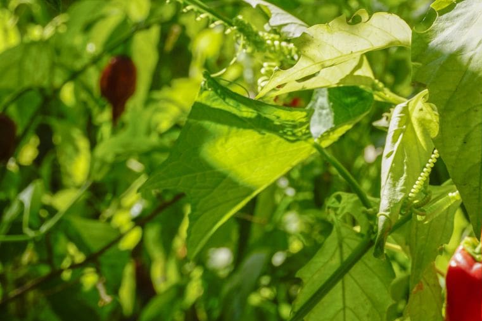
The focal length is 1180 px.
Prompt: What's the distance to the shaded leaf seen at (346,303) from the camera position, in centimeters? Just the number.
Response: 62.7

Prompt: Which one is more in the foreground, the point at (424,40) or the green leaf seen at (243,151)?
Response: point at (424,40)

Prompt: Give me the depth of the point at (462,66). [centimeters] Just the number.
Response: 49.2

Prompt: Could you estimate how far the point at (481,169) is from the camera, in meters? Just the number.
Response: 0.478

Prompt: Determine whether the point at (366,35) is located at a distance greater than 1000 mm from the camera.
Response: no

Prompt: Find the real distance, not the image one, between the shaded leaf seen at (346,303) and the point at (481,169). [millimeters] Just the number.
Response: 173

